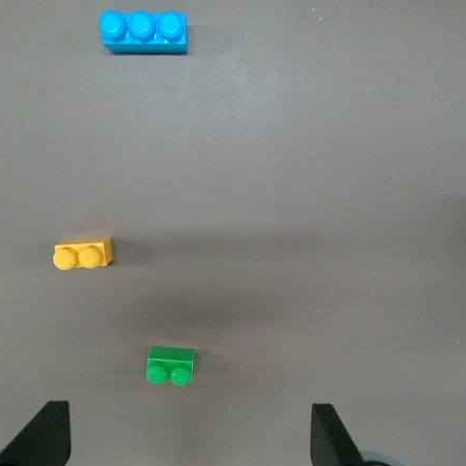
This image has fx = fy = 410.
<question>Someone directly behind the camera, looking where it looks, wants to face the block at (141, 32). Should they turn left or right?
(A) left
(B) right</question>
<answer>(A)</answer>
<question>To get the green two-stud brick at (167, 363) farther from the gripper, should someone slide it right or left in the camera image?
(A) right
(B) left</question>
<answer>(B)</answer>
